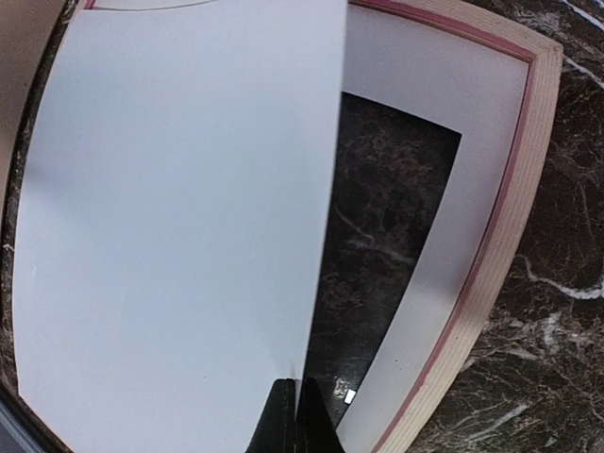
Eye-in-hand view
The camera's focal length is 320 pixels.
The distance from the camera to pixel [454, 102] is 0.136 m.
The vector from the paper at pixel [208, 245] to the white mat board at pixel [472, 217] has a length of 0.138 m.
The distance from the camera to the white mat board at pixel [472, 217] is 0.137 m.
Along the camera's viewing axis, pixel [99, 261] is 0.204 m out.
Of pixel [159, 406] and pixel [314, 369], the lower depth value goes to pixel [314, 369].
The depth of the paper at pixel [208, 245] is 0.176 m.
